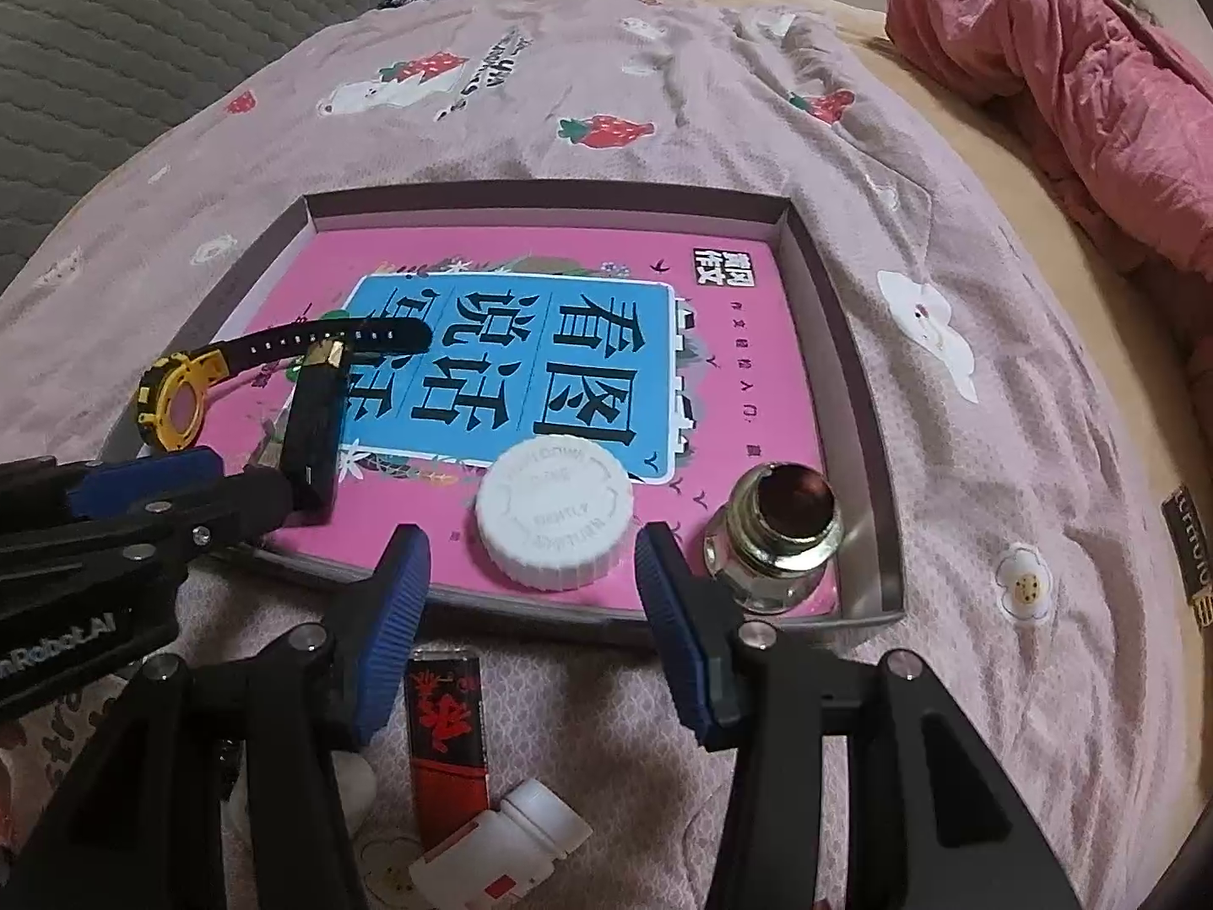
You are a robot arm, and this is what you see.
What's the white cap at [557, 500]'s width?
About 0.047 m.

